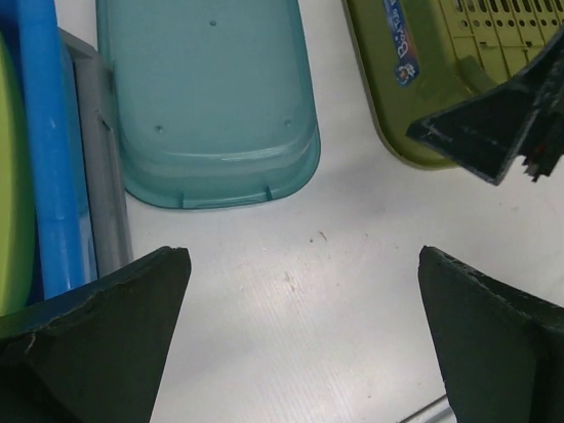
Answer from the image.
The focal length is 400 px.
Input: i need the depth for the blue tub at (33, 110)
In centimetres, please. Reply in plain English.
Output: From the look of it, the blue tub at (33, 110) is 21.5 centimeters from the camera.
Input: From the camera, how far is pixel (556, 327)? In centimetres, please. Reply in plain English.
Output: The distance between the lens and pixel (556, 327) is 7.2 centimeters.
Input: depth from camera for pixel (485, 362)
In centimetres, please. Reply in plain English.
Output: The camera sees pixel (485, 362) at a depth of 9.1 centimeters.
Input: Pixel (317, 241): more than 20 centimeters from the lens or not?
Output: Yes.
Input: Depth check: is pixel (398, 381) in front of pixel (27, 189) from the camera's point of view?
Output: No.
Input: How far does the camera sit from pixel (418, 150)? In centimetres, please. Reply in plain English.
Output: Pixel (418, 150) appears at a camera distance of 51.6 centimeters.
